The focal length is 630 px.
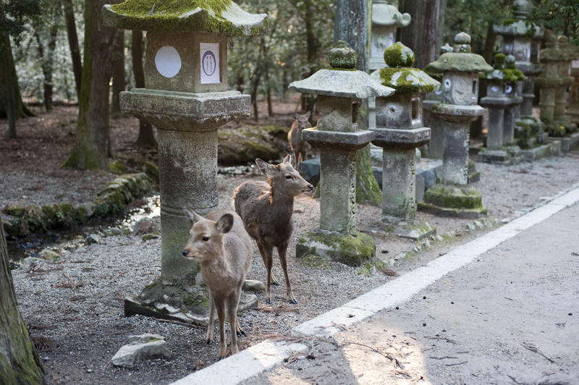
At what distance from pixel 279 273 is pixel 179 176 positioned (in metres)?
2.12

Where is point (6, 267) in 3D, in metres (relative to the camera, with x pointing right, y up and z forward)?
(-1.99, -0.53, 4.39)

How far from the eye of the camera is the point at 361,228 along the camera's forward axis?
9.26m

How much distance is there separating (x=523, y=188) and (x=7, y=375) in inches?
450

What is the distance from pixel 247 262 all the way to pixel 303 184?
1.30 metres

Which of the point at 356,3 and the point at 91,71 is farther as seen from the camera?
the point at 91,71

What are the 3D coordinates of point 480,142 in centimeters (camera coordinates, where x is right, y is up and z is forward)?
(591, 155, 1928)

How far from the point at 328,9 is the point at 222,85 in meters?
14.5

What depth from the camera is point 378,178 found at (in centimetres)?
1139

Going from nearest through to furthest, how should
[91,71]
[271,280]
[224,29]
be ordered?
[224,29] < [271,280] < [91,71]

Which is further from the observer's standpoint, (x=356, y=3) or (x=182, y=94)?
(x=356, y=3)

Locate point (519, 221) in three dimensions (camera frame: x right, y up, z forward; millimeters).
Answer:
(3711, -462, 10094)

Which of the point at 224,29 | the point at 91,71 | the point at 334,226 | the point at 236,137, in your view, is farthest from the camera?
the point at 236,137

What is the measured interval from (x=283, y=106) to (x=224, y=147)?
38.0ft

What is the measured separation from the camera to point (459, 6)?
1730 cm

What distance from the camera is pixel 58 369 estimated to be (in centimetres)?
478

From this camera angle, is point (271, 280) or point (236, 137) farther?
point (236, 137)

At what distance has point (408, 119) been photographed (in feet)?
29.1

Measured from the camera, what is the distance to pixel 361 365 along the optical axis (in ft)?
15.9

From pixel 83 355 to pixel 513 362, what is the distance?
3.42m

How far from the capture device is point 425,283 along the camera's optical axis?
6797 millimetres

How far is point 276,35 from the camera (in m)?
20.7

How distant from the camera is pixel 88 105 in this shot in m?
13.1
